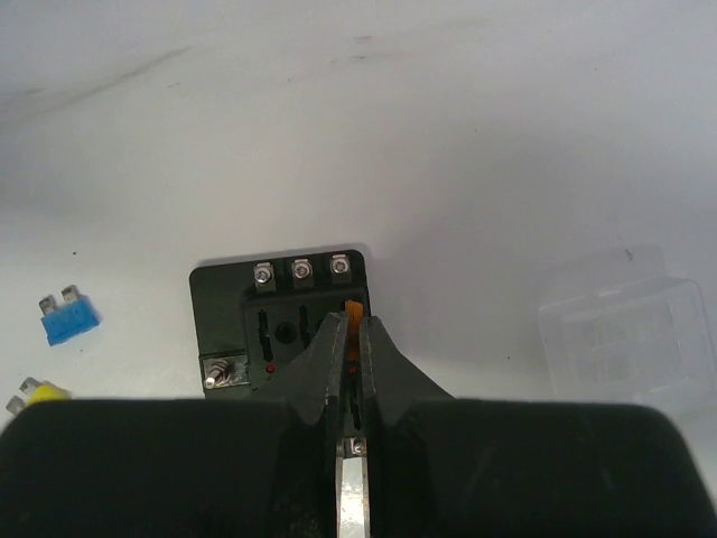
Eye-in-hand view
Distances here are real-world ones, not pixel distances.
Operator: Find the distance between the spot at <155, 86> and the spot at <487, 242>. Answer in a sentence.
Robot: Going straight from the spot at <155, 86> to the spot at <487, 242> covers 15.0 cm.
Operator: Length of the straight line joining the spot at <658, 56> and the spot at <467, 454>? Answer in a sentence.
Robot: The straight-line distance between the spot at <658, 56> and the spot at <467, 454> is 22.1 cm.
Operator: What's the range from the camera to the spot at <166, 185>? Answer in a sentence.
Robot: The camera's distance to the spot at <166, 185> comes out to 17.7 cm.
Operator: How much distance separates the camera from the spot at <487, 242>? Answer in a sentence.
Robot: The camera's distance to the spot at <487, 242> comes out to 18.5 cm.
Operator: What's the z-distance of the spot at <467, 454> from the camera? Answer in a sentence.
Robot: The camera is separated from the spot at <467, 454> by 3.1 cm.
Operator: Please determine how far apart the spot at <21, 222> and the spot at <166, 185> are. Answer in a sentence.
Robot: The estimated distance from the spot at <166, 185> to the spot at <21, 222> is 5.9 cm.
